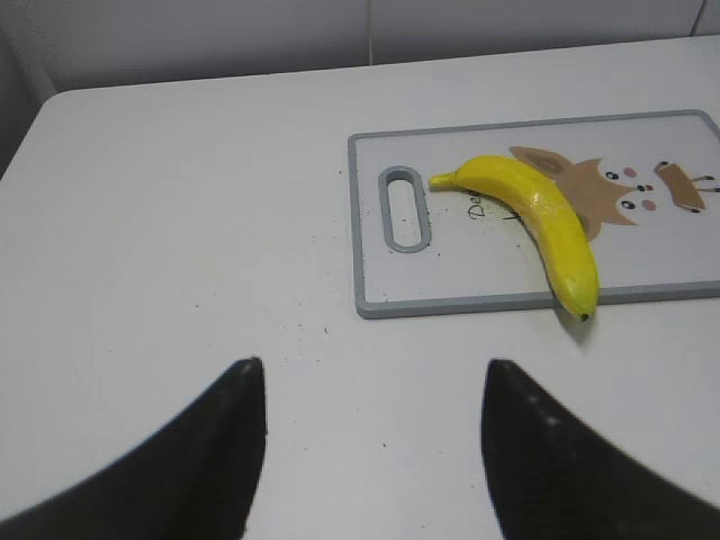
The lateral offset of the banana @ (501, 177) from the gripper fingertips is 118 mm right.
